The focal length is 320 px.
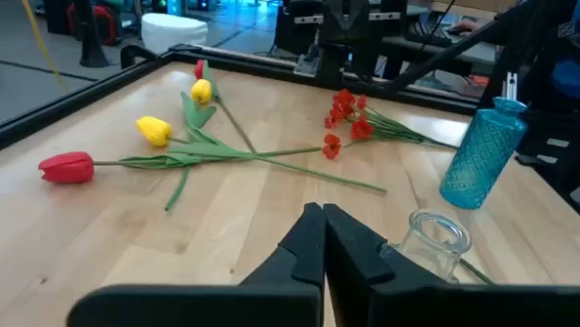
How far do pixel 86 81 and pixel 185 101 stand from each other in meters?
2.85

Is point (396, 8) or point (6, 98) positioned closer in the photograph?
point (396, 8)

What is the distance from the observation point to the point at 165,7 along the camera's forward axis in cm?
460.5

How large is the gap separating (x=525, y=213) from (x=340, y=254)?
1.447ft

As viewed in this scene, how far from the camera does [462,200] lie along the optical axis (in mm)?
392

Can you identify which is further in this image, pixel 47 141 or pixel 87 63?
pixel 87 63

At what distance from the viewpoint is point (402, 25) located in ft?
1.71

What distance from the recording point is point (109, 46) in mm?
3623

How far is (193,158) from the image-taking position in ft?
1.27

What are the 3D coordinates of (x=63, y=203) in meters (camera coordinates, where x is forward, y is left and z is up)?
(0.303, 0.219, -0.039)

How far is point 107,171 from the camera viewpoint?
355 mm

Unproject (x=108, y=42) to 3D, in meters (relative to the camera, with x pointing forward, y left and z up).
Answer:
(3.610, 2.073, 1.382)

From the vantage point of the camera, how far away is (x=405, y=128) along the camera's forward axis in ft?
1.84

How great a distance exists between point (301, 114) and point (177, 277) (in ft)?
1.27

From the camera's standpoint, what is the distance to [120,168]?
1.189 feet

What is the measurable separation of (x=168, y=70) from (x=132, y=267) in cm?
52.3

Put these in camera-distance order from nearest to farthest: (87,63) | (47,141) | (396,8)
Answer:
1. (47,141)
2. (396,8)
3. (87,63)

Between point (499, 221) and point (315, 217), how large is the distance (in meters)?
0.39

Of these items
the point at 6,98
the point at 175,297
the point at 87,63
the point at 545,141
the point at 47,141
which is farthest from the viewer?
the point at 87,63

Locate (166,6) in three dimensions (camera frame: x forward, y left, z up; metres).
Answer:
(4.610, 1.803, 2.285)

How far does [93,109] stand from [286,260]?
0.51 metres

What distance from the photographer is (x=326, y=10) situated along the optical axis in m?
0.50
